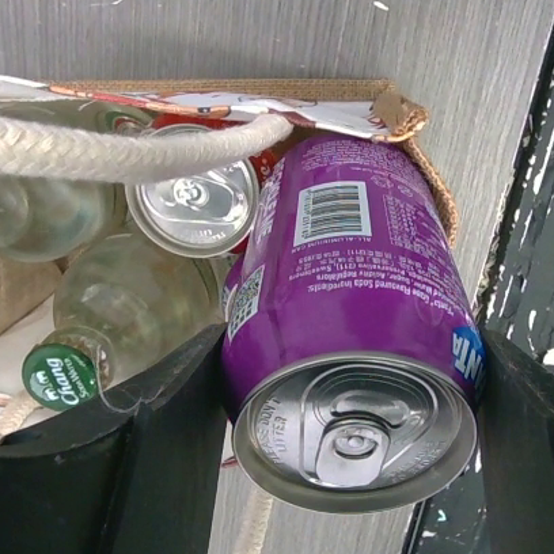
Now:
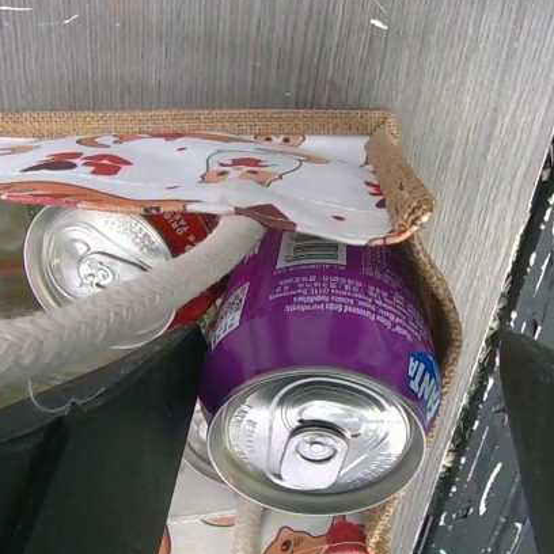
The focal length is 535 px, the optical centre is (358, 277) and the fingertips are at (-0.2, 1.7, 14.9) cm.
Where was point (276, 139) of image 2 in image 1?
[292, 100]
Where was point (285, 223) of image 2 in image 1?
[307, 121]
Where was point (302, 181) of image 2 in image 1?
[318, 111]
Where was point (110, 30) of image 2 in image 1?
[152, 10]
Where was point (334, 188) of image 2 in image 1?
[344, 117]
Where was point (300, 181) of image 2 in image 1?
[317, 110]
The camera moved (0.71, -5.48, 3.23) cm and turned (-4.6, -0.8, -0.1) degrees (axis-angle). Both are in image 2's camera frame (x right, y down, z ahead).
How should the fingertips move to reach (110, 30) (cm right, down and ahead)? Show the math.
Same point in image 1: (152, 10)
Lens distortion: small
Without the rotation = (152, 10) rotated by (4.6, 0.8, 0.1) degrees = (152, -45)
Parallax in y = -45 − 30 = -75 px
Pixels from centre = -45 − 277 = -322 px
Depth = (focal length × move down − pixels from centre × move ahead) / parallax = (535 × (-5.48) − (-322) × 3.23) / (-75) = (-2931.8 − (-1040.06)) / (-75) = -1891.74 / (-75) = 25.2 cm
Right of the camera ≈ -11.8 cm
Down from the camera ≈ -11.8 cm
Offset = (right, down, depth) − fingertips = (-11.8, -11.8, 25.2) − (-0.2, 1.7, 14.9) = (-11.6, -13.5, 10.3) cm
If I closed now, would that point be between the fingertips? no
